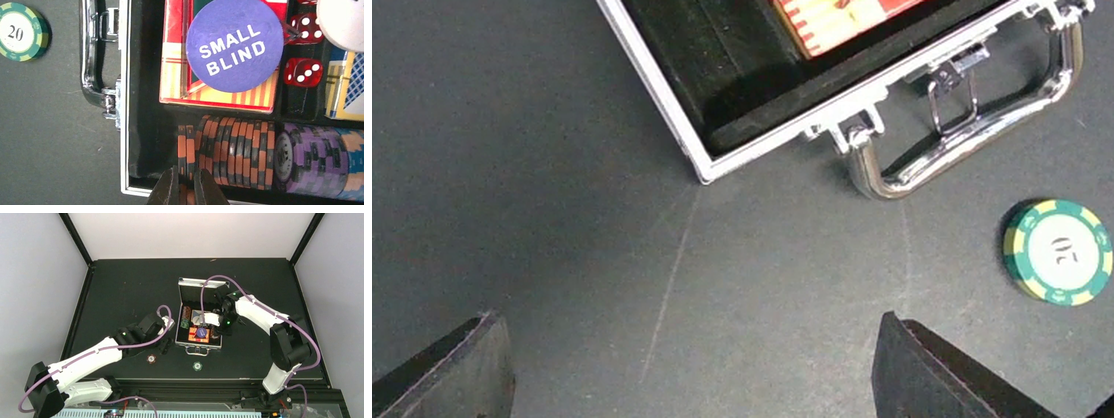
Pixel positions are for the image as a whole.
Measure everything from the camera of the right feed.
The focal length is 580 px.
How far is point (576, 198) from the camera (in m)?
0.22
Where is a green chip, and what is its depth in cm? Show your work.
Position in the image: (1057, 251)
Edge pixels: (1001, 252), (1113, 252)
Apparent size = 1113 − 1001 = 112 px
Real size ≈ 4.2 cm
Depth = focal length × real size / apparent size = 580 × 4.2 / 112 = 21.8 cm
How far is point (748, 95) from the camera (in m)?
0.22
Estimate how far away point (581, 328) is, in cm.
21.1
